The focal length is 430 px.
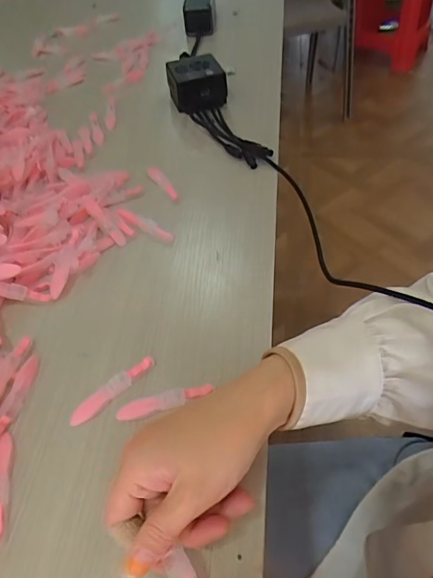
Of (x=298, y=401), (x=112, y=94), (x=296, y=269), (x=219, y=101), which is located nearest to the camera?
(x=298, y=401)

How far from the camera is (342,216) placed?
1.45 meters

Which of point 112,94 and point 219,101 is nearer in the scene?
point 219,101

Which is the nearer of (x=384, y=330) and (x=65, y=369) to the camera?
(x=384, y=330)

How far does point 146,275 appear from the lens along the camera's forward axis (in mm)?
449

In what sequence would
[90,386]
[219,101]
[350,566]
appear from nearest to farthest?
[90,386]
[350,566]
[219,101]

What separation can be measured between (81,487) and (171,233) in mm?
264

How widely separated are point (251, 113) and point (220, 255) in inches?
11.86

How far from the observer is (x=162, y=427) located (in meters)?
0.27

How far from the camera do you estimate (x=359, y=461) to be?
476 millimetres

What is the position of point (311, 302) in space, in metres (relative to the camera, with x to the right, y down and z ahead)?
(0.293, 0.041, 1.345)

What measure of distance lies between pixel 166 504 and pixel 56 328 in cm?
21.4

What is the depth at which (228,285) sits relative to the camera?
16.92 inches

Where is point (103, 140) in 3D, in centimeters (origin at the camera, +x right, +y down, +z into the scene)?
(-15.7, -20.7, 60.6)

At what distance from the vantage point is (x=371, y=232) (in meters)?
1.44

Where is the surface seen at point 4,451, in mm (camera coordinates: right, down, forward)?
(-161, 124, 330)

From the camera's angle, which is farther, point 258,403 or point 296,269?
point 296,269

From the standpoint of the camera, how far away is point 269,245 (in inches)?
17.53

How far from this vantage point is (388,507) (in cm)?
43.0

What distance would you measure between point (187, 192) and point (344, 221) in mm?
1035

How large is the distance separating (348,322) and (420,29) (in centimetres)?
225.8

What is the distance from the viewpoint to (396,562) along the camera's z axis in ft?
1.07

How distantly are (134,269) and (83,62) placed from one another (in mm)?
554
